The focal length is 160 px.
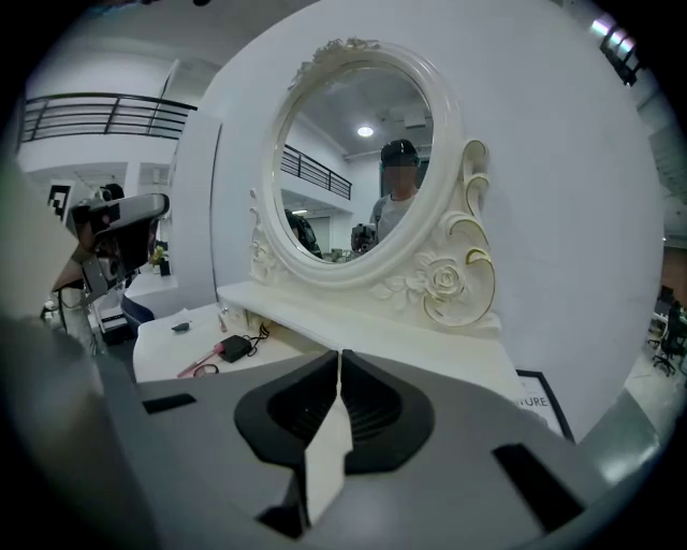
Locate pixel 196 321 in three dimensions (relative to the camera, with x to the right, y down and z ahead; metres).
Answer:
(-0.480, 0.159, 0.405)

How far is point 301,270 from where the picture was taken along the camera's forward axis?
1.295 feet

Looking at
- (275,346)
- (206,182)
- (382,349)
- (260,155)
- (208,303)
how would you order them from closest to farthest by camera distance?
1. (382,349)
2. (275,346)
3. (260,155)
4. (206,182)
5. (208,303)

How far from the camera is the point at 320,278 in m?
0.370

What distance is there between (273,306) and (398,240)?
0.309 meters

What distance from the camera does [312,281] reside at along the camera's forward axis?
0.382m

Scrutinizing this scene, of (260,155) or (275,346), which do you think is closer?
(275,346)

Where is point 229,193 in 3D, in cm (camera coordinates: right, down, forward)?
(-59.5, -40.4, 68.0)

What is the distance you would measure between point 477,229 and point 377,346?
0.239 m

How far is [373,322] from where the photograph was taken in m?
0.305

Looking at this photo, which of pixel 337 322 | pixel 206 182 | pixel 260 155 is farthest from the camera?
pixel 206 182

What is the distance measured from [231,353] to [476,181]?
0.547m

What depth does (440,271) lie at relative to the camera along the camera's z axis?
0.235 meters

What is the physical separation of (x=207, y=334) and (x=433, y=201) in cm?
60.9

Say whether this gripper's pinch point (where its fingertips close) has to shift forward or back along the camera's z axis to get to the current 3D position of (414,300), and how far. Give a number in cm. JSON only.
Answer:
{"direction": "forward", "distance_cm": 17.1}

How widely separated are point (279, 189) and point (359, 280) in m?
0.397

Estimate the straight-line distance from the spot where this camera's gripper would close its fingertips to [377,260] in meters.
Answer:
0.211

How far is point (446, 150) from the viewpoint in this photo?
0.655 feet

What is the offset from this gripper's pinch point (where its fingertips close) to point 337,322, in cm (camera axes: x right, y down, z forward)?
(-0.8, 4.5, 20.0)

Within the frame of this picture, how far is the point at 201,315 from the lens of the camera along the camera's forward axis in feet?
1.475

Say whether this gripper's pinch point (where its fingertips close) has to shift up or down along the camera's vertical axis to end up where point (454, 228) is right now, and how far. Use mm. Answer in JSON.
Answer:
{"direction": "up", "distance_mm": 123}

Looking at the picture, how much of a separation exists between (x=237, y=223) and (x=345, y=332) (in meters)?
0.718

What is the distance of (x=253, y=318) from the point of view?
1.313ft

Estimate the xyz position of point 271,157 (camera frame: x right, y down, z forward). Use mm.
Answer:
(-239, -372, 432)

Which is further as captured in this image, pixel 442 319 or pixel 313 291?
pixel 313 291

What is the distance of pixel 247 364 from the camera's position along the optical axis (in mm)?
280

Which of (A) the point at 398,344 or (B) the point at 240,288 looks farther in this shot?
(B) the point at 240,288
